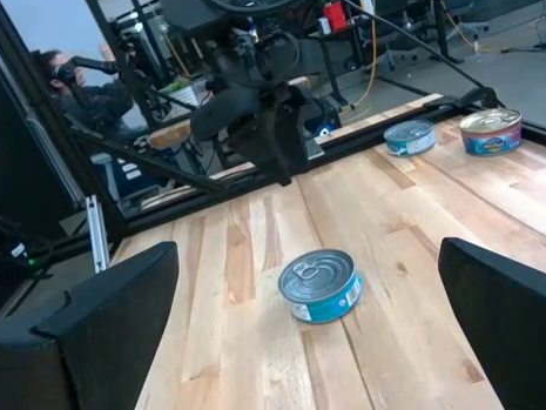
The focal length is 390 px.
the can at [319, 280] z distance from camera	16.0 inches
the can at [319, 280] physical width	3.1 inches
